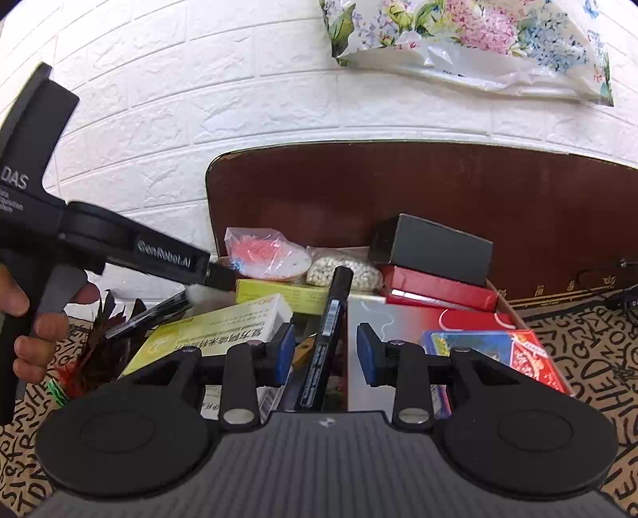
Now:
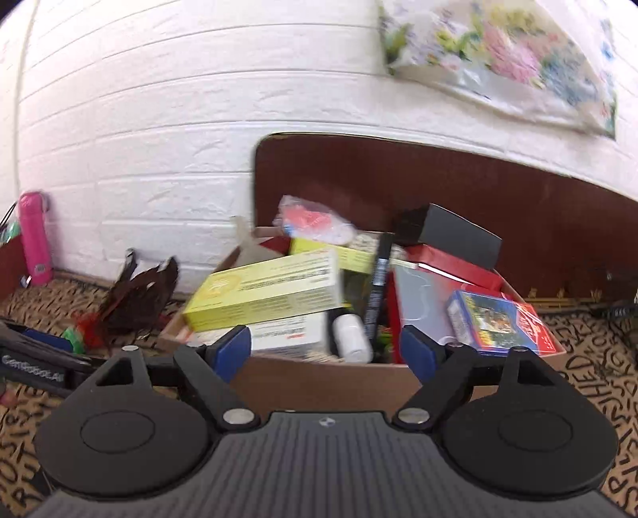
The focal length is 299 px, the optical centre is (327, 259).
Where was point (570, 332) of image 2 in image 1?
[584, 331]
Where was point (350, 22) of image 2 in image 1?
[292, 16]
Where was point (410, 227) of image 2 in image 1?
[382, 243]
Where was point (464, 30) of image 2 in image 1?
[423, 3]
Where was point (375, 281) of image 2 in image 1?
[324, 330]
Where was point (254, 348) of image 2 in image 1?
hidden
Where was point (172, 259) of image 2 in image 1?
[138, 302]
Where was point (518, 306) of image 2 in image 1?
[514, 336]
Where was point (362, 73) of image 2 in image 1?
[311, 70]
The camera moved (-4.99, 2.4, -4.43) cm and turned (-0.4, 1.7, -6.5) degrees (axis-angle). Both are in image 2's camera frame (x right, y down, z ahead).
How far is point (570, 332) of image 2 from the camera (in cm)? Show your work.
Match in image 1: (584, 331)
Lens distortion: too large to triangulate
Depth ≈ 35.6 cm
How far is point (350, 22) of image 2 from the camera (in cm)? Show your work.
Match in image 1: (292, 16)
Lens distortion: too large to triangulate
Depth ≈ 32.2 cm
